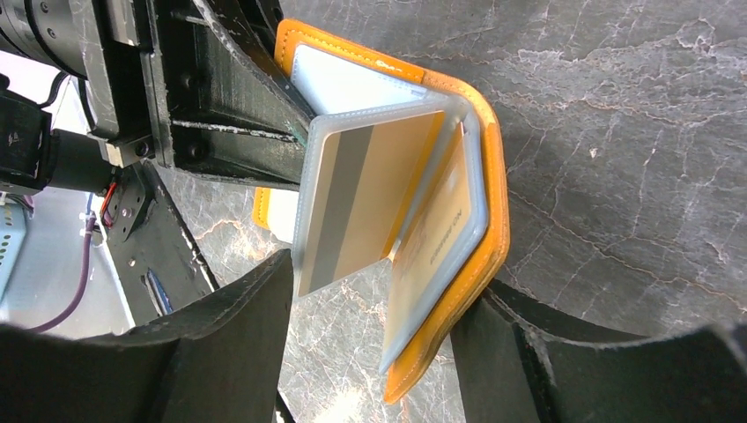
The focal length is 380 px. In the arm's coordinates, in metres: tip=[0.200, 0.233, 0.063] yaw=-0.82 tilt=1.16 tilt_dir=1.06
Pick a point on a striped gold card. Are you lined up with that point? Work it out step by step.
Striped gold card: pixel (362, 203)
Going straight down, the gripper lands at: (373, 256)
Gap right in the picture: about 0.009 m, ignoring height (the point only appears left of the landing spot because of the viewpoint)
Gap up in the picture: about 0.018 m
Picture right, in the arm's axes = (cos(yaw), sin(yaw)) = (cos(-0.82), sin(-0.82)) = (0.682, -0.731)
Picture up, in the arm's axes = (-sin(yaw), cos(yaw)) = (0.731, 0.682)
Move = gap right * picture right + gap up * picture up = 0.009 * (0.682, -0.731) + 0.018 * (0.731, 0.682) = (0.019, 0.006) m
Goal = tip + move = (0.200, 0.233) + (0.019, 0.006) = (0.219, 0.239) m
Distance to move = sqrt(0.019^2 + 0.006^2) = 0.01992 m
Lined up (within 0.02 m)? 0.01992 < 0.02, so yes
